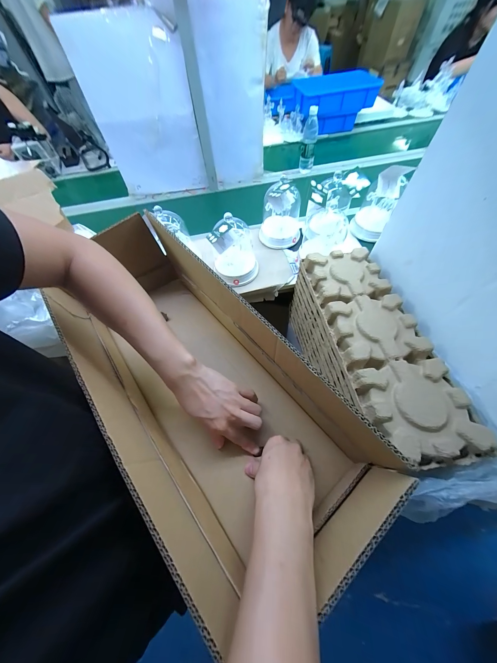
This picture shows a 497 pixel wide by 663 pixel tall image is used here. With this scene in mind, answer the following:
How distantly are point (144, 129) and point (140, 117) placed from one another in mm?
36

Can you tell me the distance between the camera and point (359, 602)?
86.7cm

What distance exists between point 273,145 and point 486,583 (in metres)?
2.321

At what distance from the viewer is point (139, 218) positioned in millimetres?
413

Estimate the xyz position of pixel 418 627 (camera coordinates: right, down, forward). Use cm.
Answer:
(68.0, 117.9, 86.0)

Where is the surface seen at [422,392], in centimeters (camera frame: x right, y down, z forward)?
(33.0, 11.5, 40.9)

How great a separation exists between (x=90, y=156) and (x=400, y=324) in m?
1.860

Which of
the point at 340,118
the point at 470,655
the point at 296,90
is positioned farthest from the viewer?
the point at 296,90

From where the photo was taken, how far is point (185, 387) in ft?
0.964

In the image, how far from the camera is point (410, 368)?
0.442 metres

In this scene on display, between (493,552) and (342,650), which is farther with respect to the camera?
(493,552)

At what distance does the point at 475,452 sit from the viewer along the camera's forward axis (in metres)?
0.376

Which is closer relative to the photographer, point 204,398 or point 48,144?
point 204,398

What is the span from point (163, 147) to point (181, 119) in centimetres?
14.4

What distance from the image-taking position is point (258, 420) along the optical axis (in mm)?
317

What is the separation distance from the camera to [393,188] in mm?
667

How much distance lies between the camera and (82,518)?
183 millimetres

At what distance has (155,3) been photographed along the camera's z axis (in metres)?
0.696

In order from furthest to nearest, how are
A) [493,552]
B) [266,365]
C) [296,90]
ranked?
1. [296,90]
2. [493,552]
3. [266,365]

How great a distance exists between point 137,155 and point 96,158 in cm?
60.2

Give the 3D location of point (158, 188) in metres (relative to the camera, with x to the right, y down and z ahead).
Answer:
(-0.430, -0.685, 1.030)

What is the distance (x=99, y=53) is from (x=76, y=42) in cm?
8.6

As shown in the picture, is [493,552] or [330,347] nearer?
[330,347]
